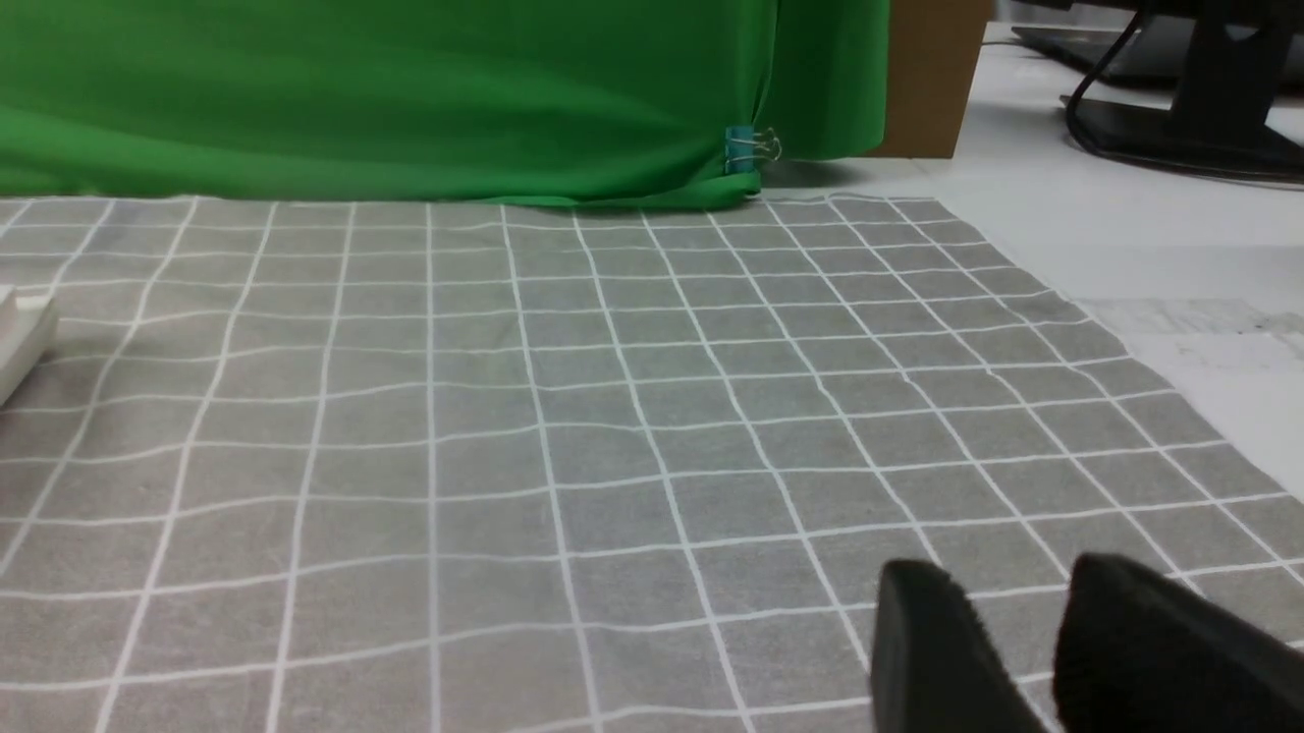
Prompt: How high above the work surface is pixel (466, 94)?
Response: 5.9 cm.

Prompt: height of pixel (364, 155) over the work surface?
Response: 1.7 cm.

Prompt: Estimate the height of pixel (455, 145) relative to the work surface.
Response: 2.8 cm.

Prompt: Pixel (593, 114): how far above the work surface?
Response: 5.3 cm.

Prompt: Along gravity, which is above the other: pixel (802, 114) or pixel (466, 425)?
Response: Pixel (802, 114).

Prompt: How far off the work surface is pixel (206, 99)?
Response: 4.4 cm.

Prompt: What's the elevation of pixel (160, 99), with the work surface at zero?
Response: 4.2 cm.

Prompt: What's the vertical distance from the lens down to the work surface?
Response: 22.4 cm.

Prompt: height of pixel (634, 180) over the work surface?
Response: 1.5 cm.

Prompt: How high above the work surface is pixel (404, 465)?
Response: 0.0 cm.

